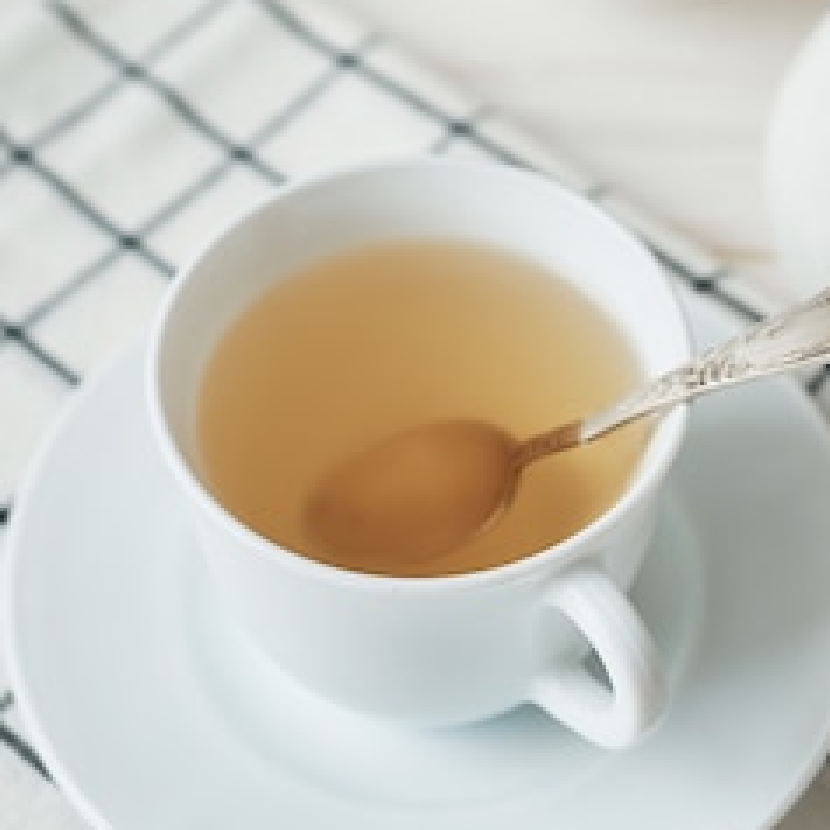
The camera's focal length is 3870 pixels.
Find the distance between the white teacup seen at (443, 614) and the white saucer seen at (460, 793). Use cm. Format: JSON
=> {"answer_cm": 5.1}
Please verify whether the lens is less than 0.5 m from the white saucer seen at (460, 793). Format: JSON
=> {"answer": false}
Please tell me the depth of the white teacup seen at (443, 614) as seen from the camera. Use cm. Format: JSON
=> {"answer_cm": 69.1}
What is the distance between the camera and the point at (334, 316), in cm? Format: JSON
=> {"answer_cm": 76.8}
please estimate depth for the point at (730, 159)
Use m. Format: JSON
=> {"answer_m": 0.879}
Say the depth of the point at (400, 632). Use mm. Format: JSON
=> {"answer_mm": 696}
